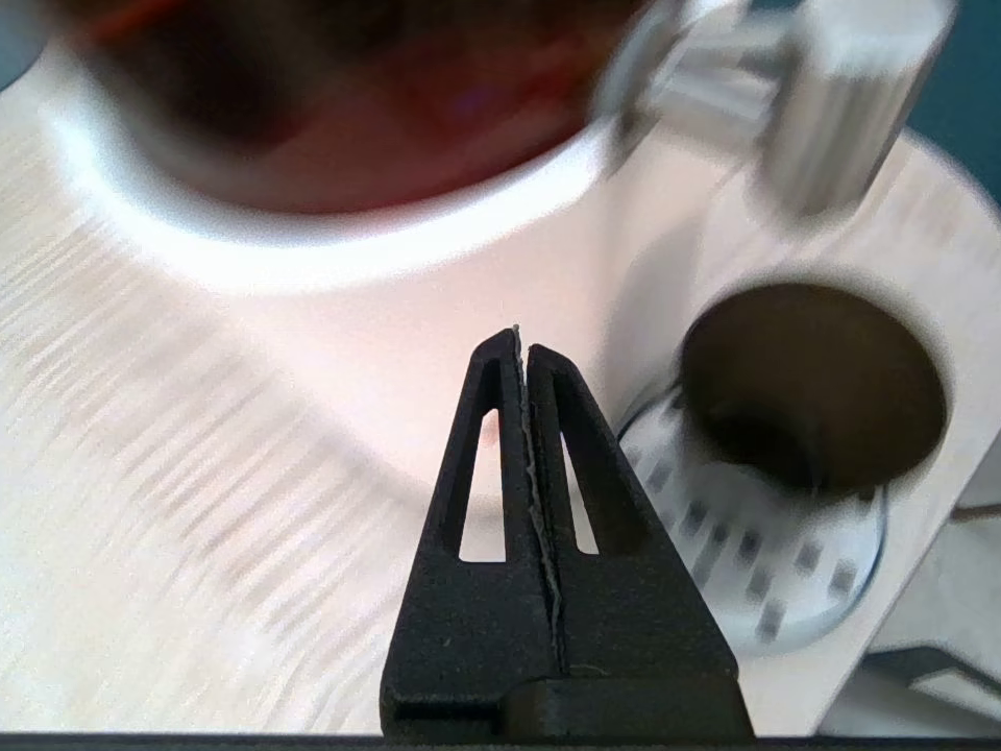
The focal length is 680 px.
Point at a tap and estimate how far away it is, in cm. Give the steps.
Location: (785, 85)
Edge pixels: (594, 110), (909, 110)
Apparent size = 909 - 594 = 315 px
True size: about 6.3 cm
Distance = focal length * true size / apparent size = 680 * 6.3 / 315 = 13.6 cm
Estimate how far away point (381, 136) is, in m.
0.149
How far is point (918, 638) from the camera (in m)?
0.933
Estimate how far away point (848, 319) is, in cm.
21.4
